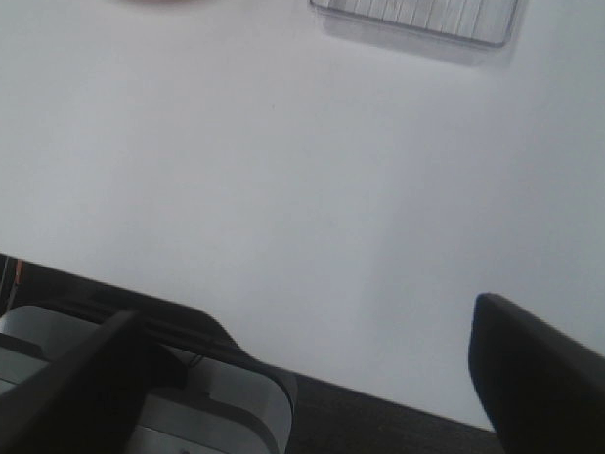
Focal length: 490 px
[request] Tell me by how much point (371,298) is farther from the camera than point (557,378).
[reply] ~272 millimeters
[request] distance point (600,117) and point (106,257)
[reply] ~376 millimeters
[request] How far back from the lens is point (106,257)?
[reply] ~376 millimeters
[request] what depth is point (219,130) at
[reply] ~372 millimeters
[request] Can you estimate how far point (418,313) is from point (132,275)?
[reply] ~215 millimeters
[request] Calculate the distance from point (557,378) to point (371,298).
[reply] ~274 millimeters
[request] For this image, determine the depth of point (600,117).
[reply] ~348 millimeters
